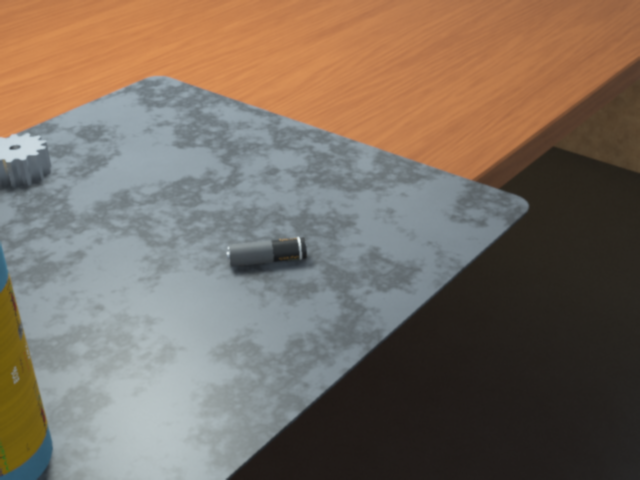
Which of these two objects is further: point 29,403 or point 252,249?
point 252,249

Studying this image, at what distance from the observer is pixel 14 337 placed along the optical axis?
0.391 metres

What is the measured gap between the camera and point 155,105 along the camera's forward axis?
78.3 centimetres

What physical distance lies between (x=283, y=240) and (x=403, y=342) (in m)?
0.904

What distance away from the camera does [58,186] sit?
665mm

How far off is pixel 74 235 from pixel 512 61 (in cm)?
46.8

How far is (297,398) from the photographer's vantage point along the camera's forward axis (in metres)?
0.471

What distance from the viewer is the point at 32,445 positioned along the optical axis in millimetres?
418

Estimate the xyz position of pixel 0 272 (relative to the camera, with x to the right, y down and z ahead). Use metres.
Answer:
(-0.136, 0.014, 0.375)

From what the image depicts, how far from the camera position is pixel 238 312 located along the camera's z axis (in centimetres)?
53.4

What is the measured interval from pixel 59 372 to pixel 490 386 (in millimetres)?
968

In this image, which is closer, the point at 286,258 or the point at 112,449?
the point at 112,449

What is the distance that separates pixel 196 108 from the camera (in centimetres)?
77.6

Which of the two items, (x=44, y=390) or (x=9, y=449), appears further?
(x=44, y=390)

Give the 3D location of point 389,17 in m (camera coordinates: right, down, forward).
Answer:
(0.076, -0.244, 0.969)

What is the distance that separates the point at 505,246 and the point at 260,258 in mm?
1174

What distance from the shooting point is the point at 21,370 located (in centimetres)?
40.0
